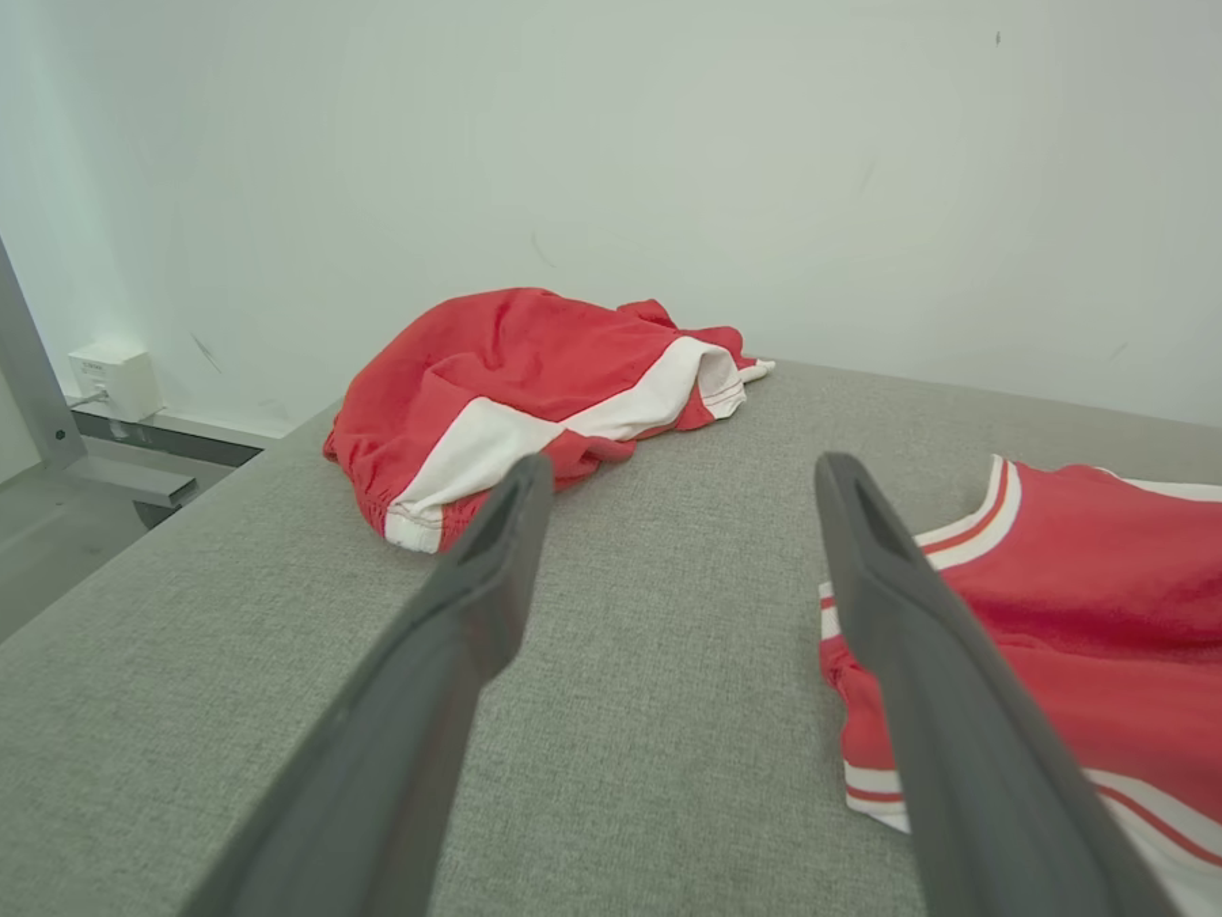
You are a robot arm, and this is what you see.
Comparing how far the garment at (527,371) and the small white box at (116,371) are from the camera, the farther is the small white box.
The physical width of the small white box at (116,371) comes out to 9.5 cm.
